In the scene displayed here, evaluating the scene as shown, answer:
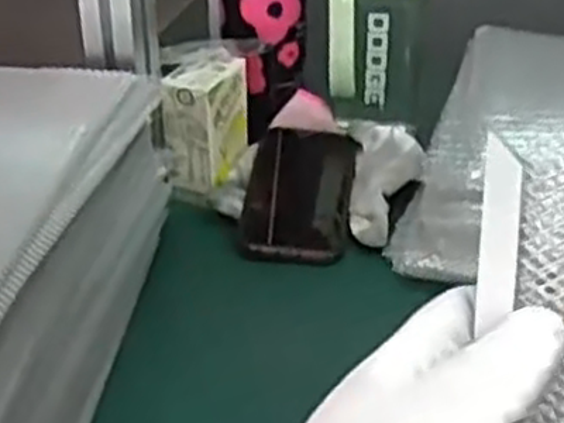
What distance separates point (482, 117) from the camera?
2.423 feet

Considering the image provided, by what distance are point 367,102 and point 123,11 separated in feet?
0.790

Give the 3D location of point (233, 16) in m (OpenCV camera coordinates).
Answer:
(-0.039, -0.162, 0.825)

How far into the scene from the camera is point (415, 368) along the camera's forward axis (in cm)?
27.1

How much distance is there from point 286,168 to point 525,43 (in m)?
0.253

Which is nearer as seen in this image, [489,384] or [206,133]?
[489,384]

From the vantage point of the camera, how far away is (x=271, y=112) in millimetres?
868

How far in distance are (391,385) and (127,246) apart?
0.417m

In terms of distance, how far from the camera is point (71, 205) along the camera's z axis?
1.828 ft

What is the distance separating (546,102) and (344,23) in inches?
7.10

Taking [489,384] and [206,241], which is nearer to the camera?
[489,384]

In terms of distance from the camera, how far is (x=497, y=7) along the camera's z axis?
142.4 cm

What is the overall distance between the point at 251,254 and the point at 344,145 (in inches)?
6.59

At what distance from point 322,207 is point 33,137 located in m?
0.338

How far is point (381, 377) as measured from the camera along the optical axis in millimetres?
275

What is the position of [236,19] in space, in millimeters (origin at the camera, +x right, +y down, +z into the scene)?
(-37, -159, 823)

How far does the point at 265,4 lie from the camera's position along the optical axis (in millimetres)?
811

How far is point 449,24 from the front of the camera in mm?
1454

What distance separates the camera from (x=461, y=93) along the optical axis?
2.606 feet

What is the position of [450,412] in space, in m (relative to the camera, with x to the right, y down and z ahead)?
(0.043, 0.052, 0.249)
